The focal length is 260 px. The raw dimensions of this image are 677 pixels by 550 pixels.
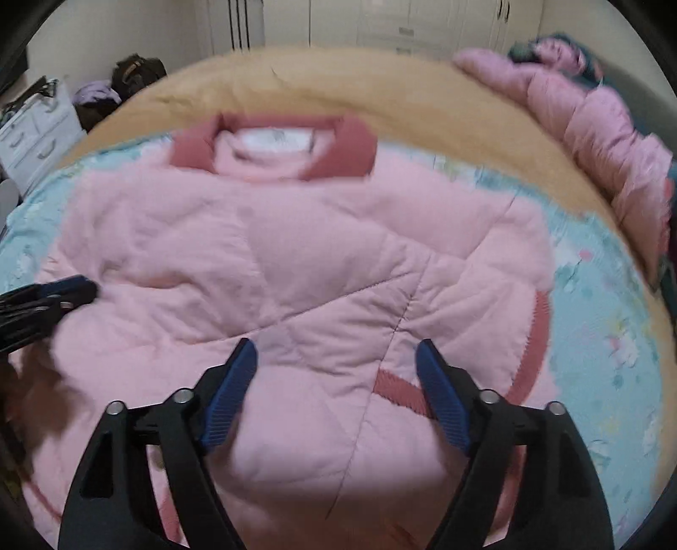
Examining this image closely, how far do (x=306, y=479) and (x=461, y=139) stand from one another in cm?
46.9

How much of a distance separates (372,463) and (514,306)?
98 mm

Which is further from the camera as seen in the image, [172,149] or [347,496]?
[172,149]

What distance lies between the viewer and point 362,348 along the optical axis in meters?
0.106

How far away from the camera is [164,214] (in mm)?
134

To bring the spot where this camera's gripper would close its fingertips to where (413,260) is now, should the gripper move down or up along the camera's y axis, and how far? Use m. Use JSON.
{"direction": "up", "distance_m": 0.045}

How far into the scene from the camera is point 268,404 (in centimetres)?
9.1

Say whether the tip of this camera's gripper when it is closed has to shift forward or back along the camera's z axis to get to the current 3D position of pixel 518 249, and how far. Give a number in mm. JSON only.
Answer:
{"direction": "forward", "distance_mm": 21}

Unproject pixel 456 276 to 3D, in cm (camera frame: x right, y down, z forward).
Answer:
(6.1, 0.0, 12.3)

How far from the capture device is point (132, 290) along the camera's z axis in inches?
4.76

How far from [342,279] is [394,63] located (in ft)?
3.540

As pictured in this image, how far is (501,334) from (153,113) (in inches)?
30.26

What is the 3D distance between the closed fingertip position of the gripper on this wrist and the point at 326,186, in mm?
101

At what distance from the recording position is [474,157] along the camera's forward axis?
1.048ft

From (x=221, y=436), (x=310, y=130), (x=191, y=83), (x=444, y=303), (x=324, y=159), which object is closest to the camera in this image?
(x=221, y=436)

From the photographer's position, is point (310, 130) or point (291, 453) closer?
point (291, 453)

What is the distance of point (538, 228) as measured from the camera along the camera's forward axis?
0.523ft

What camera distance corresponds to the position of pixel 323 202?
149 mm

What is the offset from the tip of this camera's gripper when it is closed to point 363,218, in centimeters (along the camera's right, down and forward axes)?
(1.5, -7.1, 1.9)

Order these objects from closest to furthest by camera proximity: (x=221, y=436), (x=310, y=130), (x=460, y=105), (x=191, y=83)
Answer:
(x=221, y=436)
(x=310, y=130)
(x=460, y=105)
(x=191, y=83)

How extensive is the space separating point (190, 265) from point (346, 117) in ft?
0.826

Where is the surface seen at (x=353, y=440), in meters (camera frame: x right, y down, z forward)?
(0.007, 0.064, 0.088)

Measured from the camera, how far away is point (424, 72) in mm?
707

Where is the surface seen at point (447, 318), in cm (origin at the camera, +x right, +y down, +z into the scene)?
(5.1, 1.9, 11.1)

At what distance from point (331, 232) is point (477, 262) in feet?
0.296

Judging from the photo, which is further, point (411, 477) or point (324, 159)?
point (324, 159)

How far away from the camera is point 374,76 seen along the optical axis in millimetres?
563
